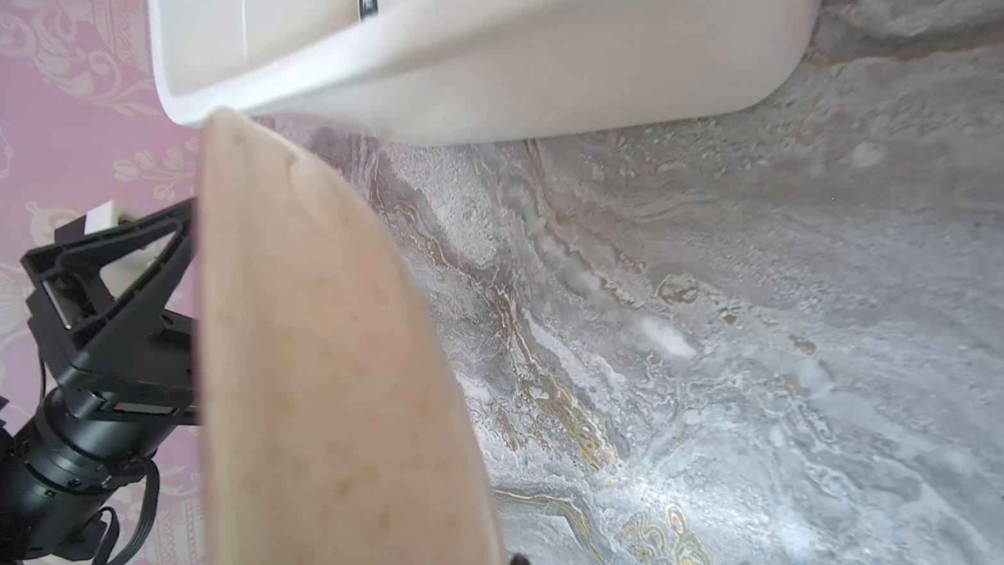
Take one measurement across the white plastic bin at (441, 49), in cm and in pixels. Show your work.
Real span: about 33.8 cm
Opposite edges: (153, 53), (802, 53)
Apparent span = 802 - 153 = 649 px
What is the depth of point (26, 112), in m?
0.42
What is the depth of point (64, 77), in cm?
43.8
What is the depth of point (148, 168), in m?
0.49
